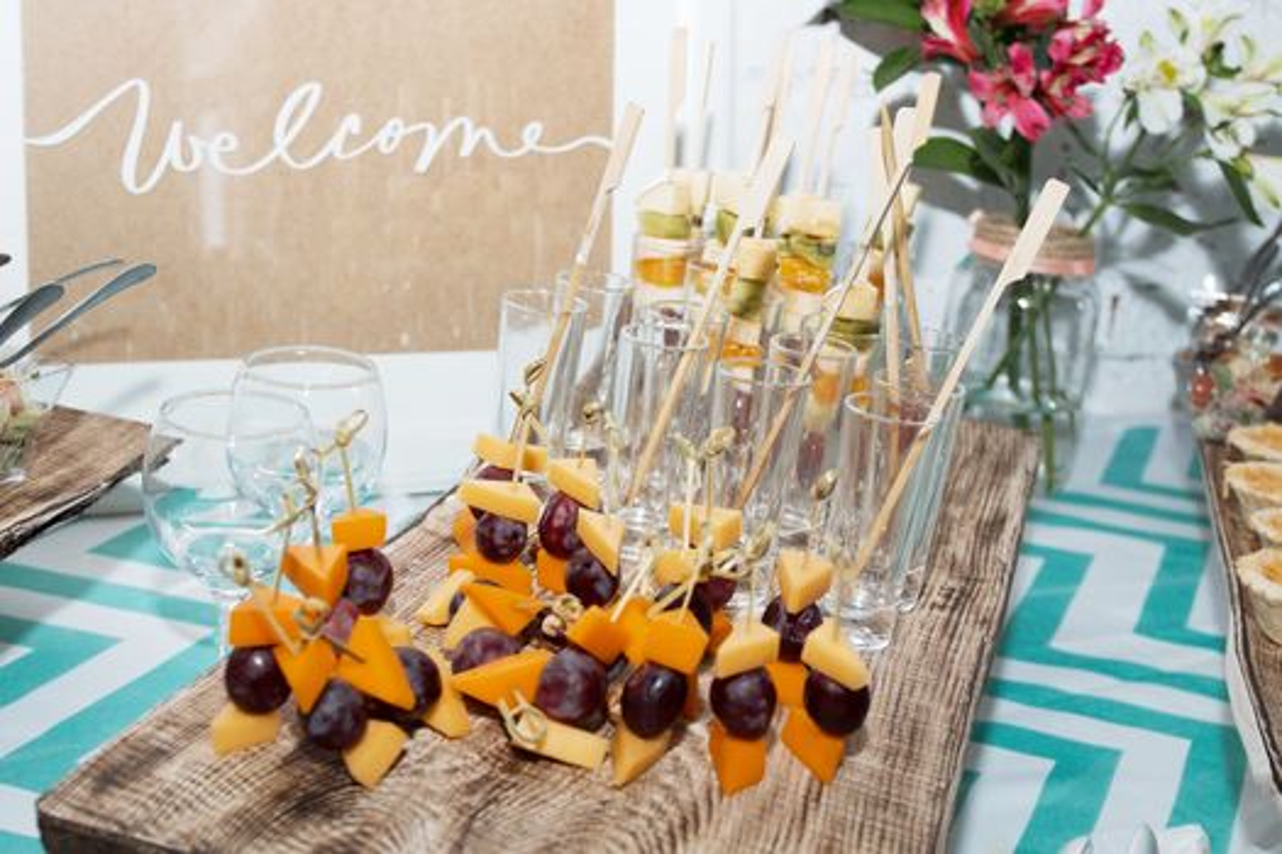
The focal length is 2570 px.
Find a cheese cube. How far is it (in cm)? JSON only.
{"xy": [501, 498], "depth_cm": 91.4}
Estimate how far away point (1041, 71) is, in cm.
124.9
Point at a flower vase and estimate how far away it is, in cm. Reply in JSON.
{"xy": [1031, 337], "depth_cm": 131.8}
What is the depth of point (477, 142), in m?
1.255
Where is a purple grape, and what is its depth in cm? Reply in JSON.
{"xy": [572, 689], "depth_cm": 82.1}
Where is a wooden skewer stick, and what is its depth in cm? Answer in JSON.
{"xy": [963, 355], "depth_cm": 88.4}
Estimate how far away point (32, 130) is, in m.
1.159
